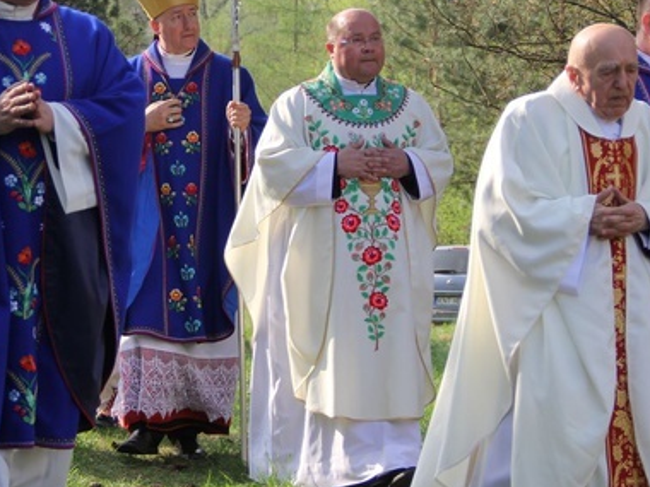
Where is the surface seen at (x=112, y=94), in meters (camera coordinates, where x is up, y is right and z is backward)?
(0.52, -0.75, -5.88)

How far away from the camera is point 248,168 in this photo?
30.6ft

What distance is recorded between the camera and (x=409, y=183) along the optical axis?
8452 mm

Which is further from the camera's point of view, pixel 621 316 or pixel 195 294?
pixel 195 294

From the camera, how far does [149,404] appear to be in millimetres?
8973

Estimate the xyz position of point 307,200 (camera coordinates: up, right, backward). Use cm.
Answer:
(21, -9, -833)

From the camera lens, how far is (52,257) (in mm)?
5703

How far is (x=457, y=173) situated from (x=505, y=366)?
17.3 m

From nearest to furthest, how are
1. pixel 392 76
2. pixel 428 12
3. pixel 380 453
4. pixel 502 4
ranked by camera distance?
pixel 380 453 → pixel 502 4 → pixel 428 12 → pixel 392 76

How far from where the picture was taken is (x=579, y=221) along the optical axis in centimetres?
612

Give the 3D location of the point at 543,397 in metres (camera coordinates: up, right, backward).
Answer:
(-0.55, 0.78, -6.03)

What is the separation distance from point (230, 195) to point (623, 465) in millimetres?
3825

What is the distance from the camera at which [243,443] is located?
8720mm

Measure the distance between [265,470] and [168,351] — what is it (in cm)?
97

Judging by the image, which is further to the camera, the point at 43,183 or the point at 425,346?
the point at 425,346

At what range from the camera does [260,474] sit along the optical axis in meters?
8.54

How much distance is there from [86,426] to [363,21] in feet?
10.8

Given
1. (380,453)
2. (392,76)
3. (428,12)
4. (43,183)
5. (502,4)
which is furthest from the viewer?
(392,76)

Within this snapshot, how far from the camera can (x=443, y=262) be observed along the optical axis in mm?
28993

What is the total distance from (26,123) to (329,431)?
10.7 feet

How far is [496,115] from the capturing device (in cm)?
1772

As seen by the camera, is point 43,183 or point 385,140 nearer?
point 43,183

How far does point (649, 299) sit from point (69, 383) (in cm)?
216
